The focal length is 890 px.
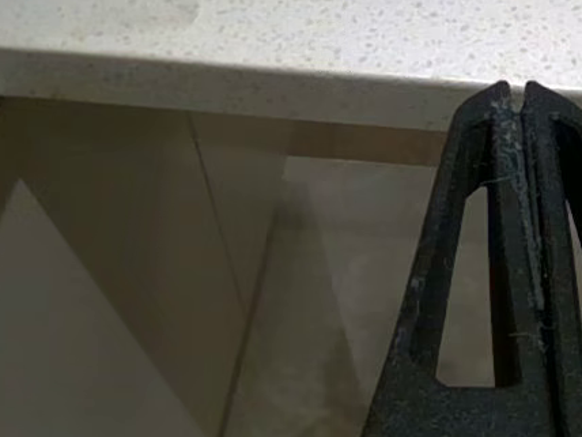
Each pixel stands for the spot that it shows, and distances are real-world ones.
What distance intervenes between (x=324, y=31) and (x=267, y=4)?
3.8 centimetres

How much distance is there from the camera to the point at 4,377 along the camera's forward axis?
0.586 metres

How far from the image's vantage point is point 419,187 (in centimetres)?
144.9

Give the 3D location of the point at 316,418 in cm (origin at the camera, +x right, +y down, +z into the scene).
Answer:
(3.9, 27.1, 124.1)

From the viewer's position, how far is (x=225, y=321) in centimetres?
111.4

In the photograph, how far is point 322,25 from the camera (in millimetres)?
457

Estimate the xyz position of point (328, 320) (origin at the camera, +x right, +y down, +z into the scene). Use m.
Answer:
(0.060, 0.149, 1.330)

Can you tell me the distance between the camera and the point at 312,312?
4.394 feet

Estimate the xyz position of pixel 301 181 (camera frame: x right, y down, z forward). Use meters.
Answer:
(0.022, -0.062, 1.488)

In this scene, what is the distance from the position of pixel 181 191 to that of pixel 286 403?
484 mm

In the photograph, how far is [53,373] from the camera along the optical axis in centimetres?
65.6

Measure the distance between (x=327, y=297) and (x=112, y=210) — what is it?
678 millimetres

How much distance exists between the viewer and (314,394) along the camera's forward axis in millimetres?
1263

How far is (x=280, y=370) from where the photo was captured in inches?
50.86

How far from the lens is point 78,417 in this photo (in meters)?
0.704

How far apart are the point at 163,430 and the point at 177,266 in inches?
6.52
